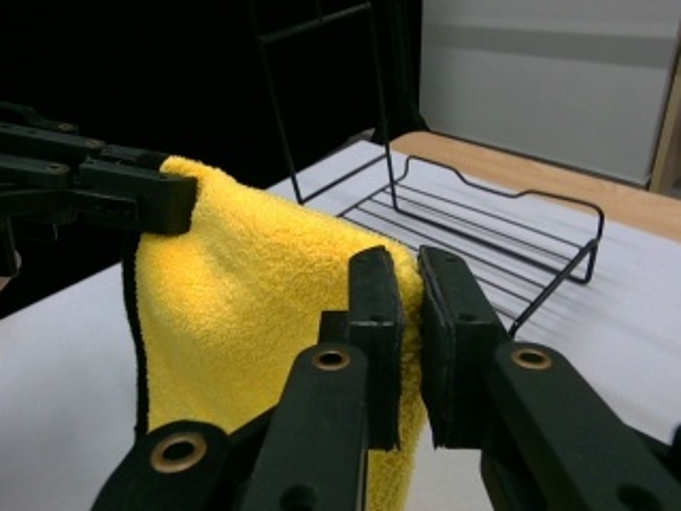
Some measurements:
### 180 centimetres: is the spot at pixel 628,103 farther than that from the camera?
no

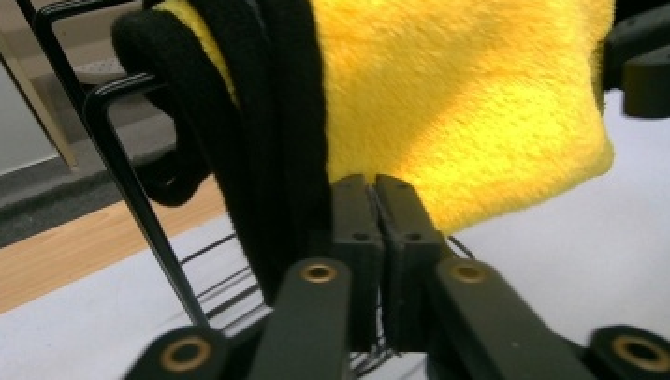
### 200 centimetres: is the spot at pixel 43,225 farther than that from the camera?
no

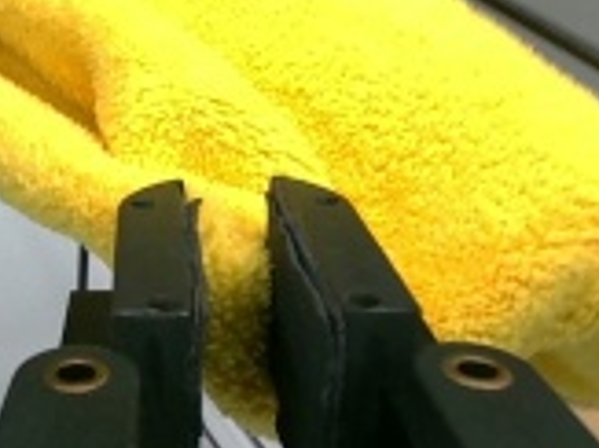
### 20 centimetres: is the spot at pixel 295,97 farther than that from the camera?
no

